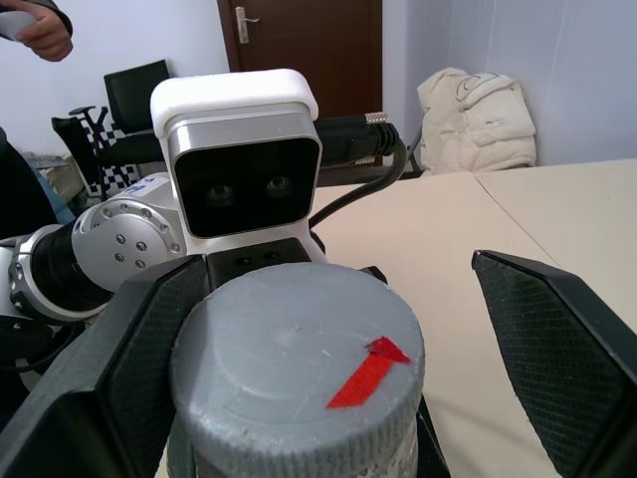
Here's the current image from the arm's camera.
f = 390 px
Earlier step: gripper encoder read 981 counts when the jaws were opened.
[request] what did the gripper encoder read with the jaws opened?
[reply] It read 981 counts.
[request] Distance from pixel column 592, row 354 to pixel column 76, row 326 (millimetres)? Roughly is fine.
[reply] 304
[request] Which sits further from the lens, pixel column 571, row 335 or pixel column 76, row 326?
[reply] pixel column 76, row 326
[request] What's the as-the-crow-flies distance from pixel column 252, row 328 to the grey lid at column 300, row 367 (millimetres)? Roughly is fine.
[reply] 14
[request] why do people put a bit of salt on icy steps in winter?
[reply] Salt lowers the freezing point of water, so it helps the ice melt.
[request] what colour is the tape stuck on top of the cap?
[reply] The tape is red.
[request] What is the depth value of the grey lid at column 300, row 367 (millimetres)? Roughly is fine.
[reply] 69
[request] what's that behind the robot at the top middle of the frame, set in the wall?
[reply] a brown door
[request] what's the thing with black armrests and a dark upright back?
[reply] It's an office chair.
